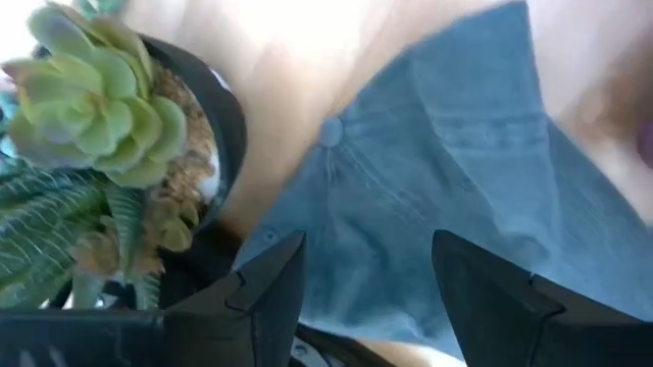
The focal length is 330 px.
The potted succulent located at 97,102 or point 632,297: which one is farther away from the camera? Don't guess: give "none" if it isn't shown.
Point 632,297.
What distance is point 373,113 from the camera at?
Approximately 16.2 centimetres.
